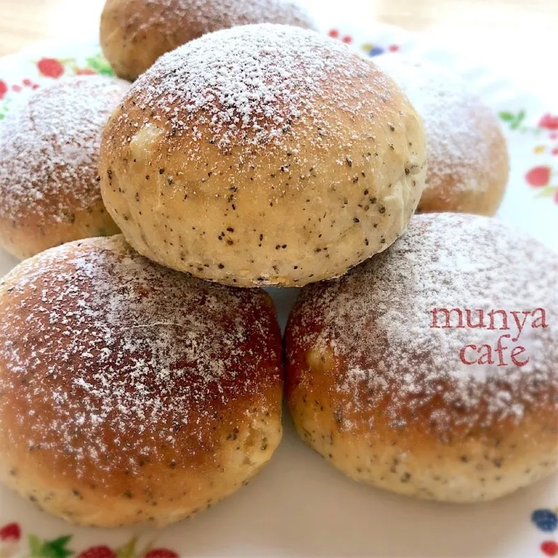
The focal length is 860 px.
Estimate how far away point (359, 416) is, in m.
0.226
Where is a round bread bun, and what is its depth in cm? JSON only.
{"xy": [261, 158], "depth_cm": 21.2}
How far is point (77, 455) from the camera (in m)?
0.219
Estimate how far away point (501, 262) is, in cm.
24.1
